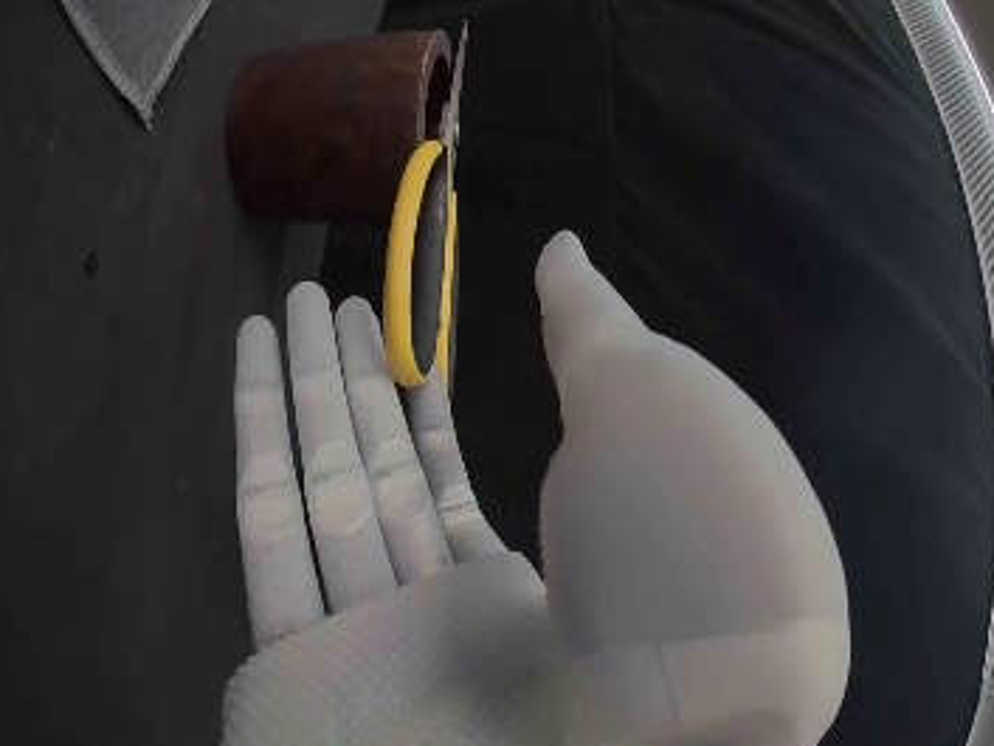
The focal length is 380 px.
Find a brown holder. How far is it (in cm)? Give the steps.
Pixel: (330, 130)
Edge pixels: (339, 43), (339, 220)
Span in the image = 220 - 43 = 177 px
Actual span ≈ 7.3 cm
Distance from the camera = focal length * actual span / span in the image = 380 * 7.3 / 177 = 15.7 cm
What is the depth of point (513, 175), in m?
0.64
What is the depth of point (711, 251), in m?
0.67
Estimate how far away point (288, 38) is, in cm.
16.6
